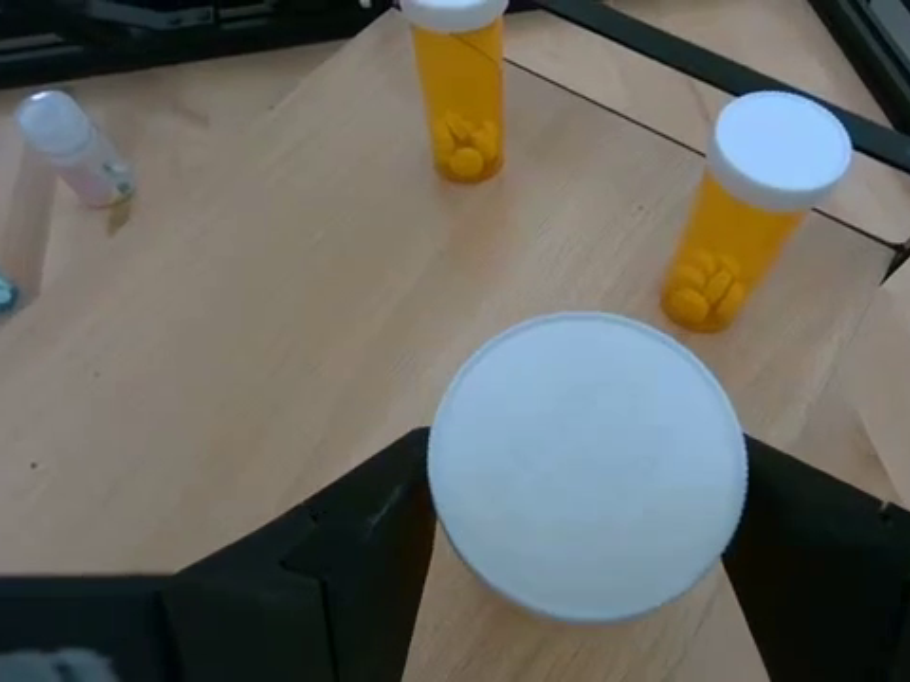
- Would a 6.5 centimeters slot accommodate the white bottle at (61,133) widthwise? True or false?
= true
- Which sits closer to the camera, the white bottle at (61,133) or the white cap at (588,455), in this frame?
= white cap
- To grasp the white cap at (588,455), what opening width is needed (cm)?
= 4.3
